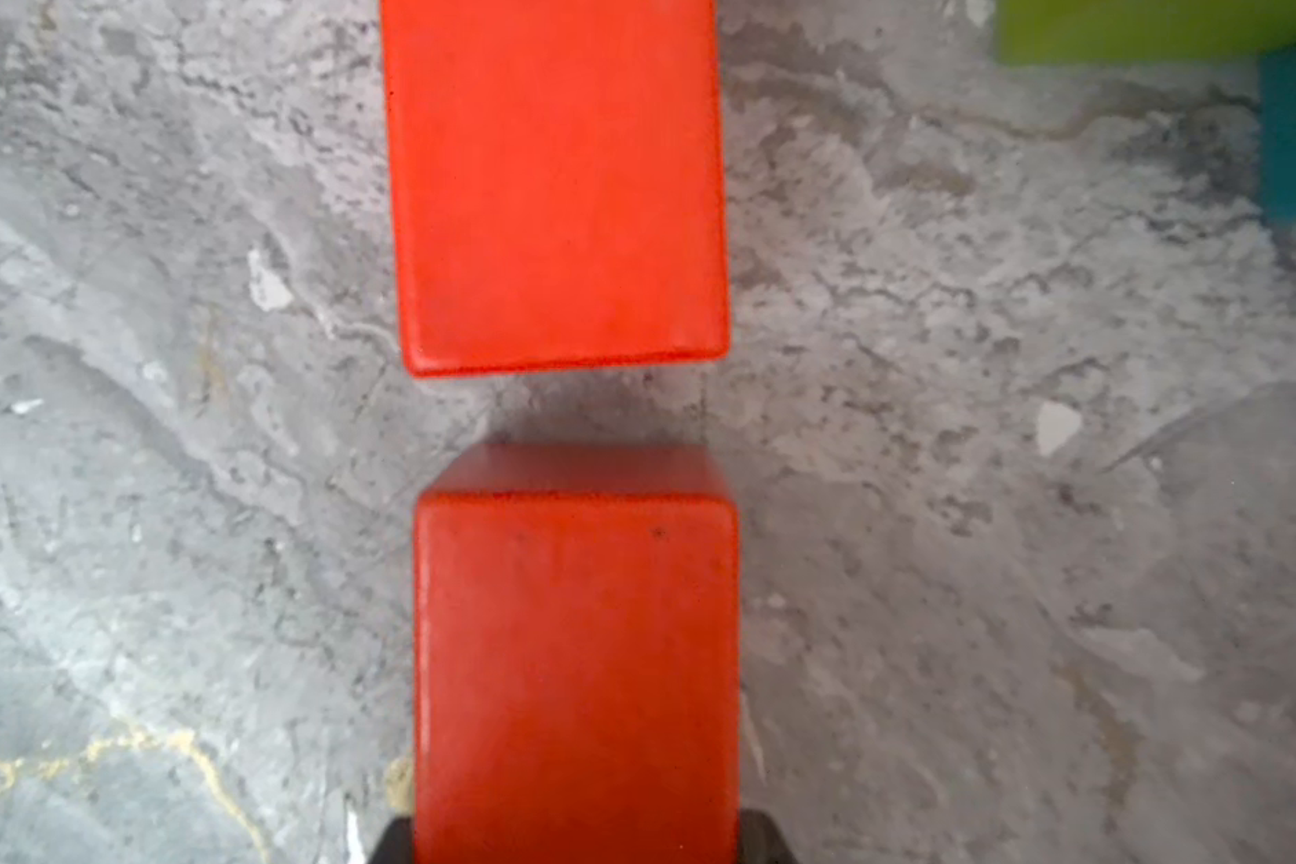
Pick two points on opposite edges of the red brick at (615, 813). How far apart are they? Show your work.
True size ≈ 2.8 cm
Opposite edges: (415, 813), (740, 813)
Size in the image = 740 - 415 = 325 px
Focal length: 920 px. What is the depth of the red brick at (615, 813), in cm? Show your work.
Depth = focal length * true size / size in the image = 920 * 2.8 / 325 = 7.9 cm
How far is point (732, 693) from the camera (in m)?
0.079
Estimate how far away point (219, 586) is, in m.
0.114
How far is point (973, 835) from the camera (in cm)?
11.1
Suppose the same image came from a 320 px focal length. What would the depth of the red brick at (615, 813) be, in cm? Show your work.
Depth = focal length * true size / size in the image = 320 * 2.8 / 325 = 2.8 cm
